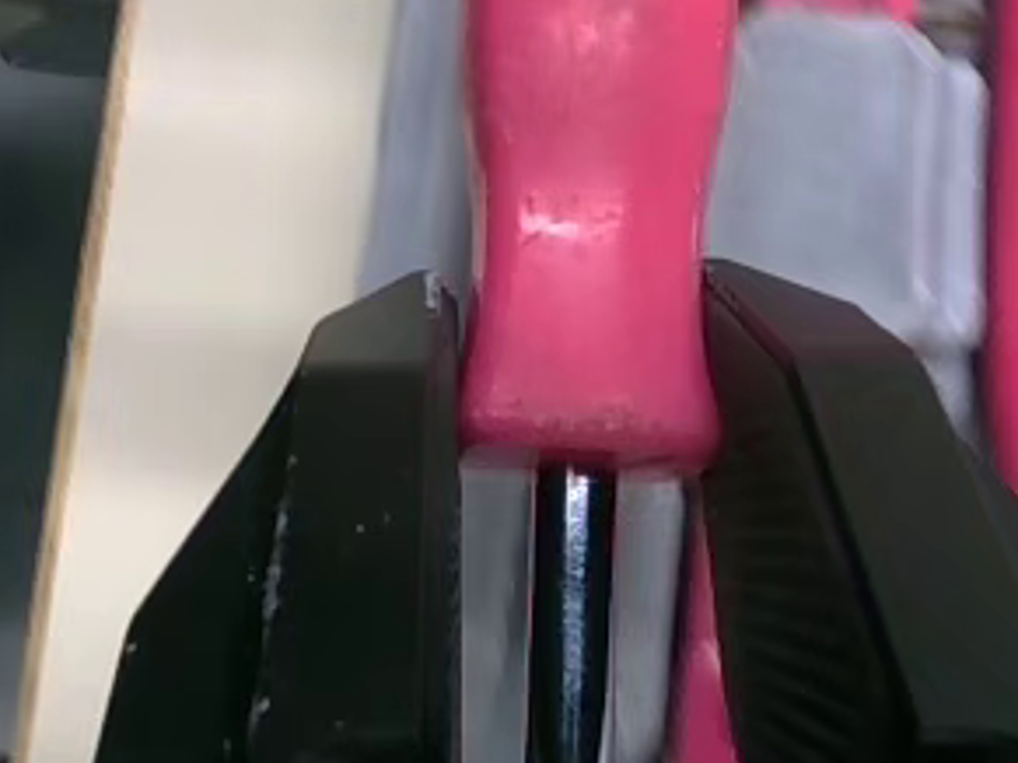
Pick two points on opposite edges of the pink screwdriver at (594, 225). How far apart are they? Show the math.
Real span ≈ 1.5 cm
Edge pixels: (480, 223), (696, 227)
Apparent span = sqrt((696 - 480)^2 + (227 - 223)^2) = 216 px
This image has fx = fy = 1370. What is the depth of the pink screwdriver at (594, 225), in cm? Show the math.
Depth = focal length * real span / apparent span = 1370 * 1.5 / 216 = 9.5 cm
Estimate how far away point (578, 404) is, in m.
0.086
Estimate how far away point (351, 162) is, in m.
0.154
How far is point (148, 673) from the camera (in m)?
0.063
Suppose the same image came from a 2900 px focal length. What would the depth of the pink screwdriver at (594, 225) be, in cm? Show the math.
Depth = focal length * real span / apparent span = 2900 * 1.5 / 216 = 20.1 cm
